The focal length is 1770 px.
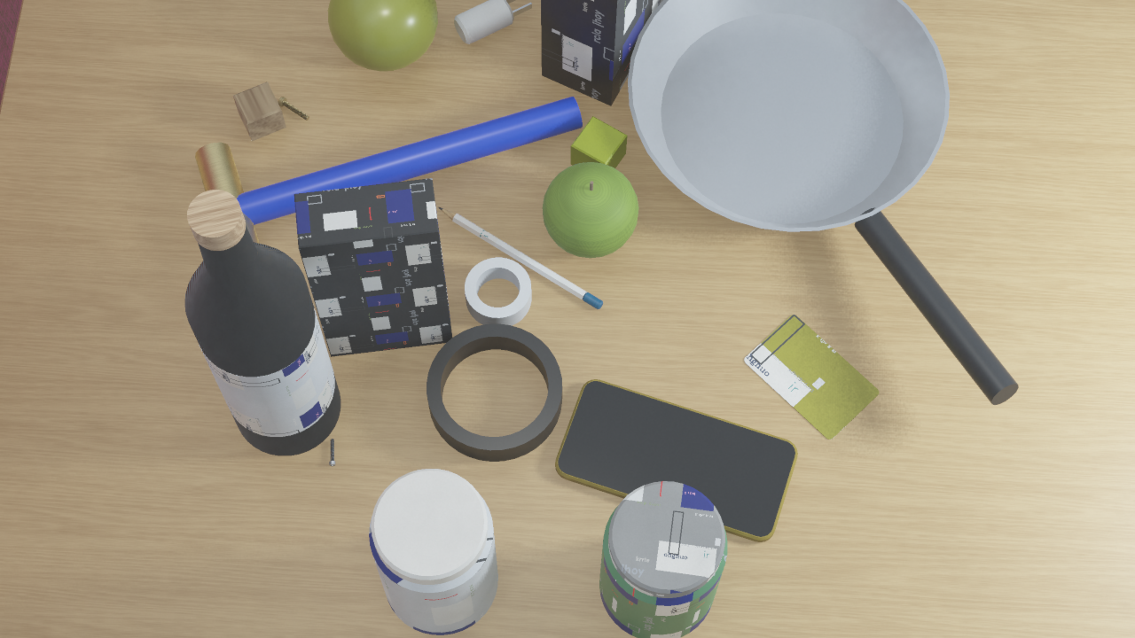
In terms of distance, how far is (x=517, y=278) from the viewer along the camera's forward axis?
128.7 cm

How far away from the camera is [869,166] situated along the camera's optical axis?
1342mm

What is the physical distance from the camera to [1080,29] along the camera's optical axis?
139.8cm

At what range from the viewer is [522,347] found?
1.267 meters

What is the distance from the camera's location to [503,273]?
4.256 ft

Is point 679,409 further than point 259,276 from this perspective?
Yes

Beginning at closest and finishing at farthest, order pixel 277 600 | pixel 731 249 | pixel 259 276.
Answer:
pixel 259 276 → pixel 277 600 → pixel 731 249

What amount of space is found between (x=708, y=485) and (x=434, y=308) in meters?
0.227

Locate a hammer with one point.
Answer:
(387, 162)

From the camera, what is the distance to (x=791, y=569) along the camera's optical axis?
1.220 metres

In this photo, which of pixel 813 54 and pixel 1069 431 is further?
pixel 813 54

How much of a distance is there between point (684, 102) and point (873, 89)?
0.484 feet

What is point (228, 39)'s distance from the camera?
4.553ft

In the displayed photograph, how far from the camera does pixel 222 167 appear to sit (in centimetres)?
131.3

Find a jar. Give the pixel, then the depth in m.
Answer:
(661, 560), 1.097 m

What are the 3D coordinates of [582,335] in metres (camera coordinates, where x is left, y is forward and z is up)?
(-0.011, 1.289, -0.012)

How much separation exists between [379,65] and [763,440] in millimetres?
404

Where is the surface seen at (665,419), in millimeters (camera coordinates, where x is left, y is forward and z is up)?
(-69, 1254, -71)

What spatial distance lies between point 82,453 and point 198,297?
245mm
